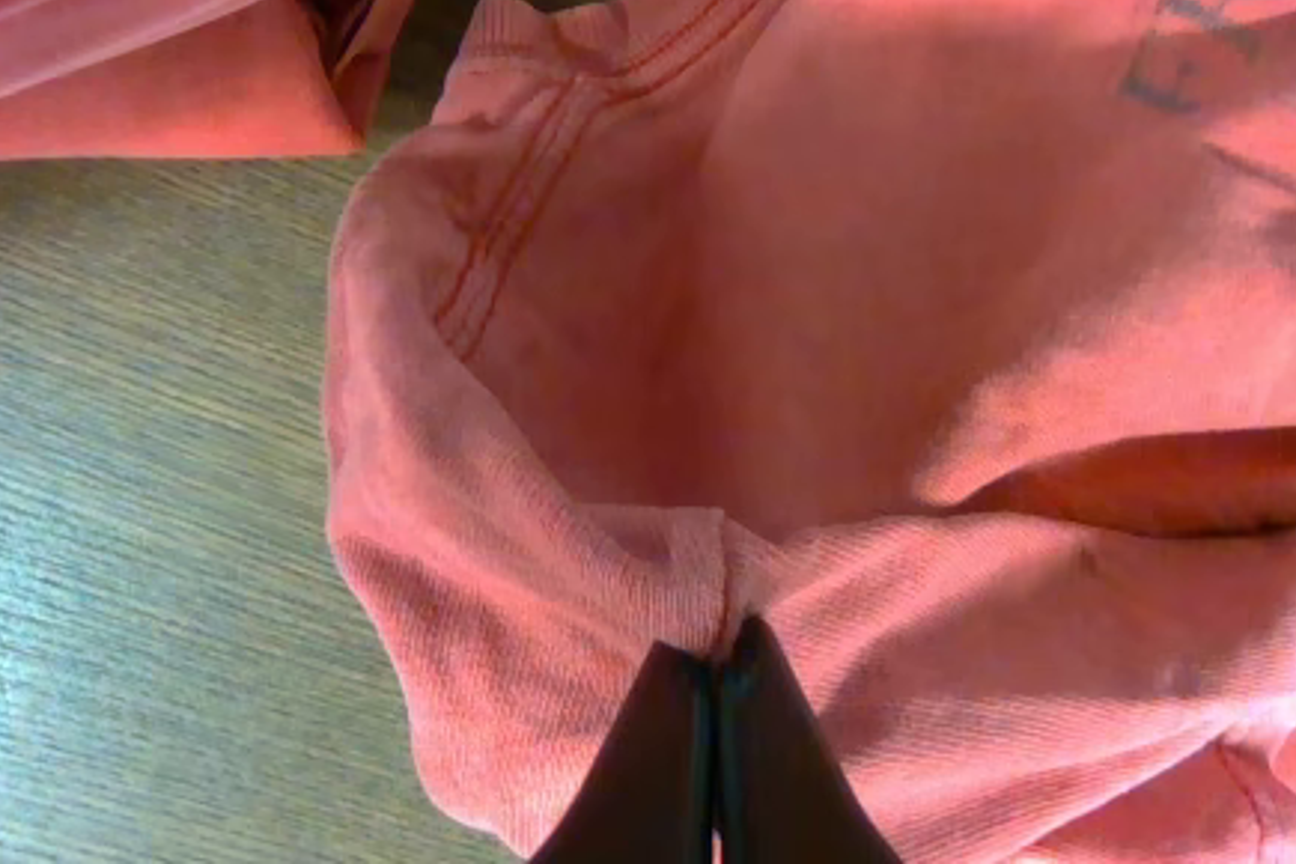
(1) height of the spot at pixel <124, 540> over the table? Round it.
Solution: Its height is 0 centimeters.
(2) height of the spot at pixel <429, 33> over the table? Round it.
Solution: It's 0 centimeters up.
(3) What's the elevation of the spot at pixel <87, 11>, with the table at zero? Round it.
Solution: Its height is 7 centimeters.
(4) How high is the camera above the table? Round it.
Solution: The camera is at 21 centimeters.
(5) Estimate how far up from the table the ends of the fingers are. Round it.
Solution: I'd estimate 11 centimeters.
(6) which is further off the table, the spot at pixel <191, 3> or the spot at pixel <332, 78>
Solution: It's the spot at pixel <191, 3>.
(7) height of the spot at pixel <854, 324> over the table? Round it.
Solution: It's 2 centimeters up.
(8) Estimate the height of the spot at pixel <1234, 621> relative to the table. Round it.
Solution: It's 3 centimeters up.
